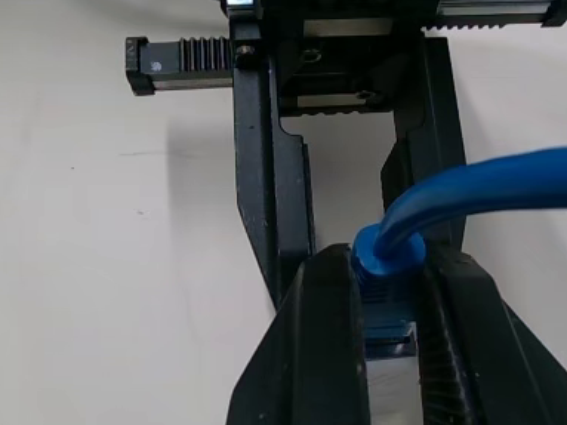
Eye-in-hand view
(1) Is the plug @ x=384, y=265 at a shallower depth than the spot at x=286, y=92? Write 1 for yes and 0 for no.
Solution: 1
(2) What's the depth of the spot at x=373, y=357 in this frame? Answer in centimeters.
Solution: approx. 10.4 cm
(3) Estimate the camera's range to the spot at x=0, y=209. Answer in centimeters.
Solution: approx. 16.9 cm
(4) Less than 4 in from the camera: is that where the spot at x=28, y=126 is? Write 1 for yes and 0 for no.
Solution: 0
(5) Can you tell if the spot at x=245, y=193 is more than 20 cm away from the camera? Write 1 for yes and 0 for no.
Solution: 0
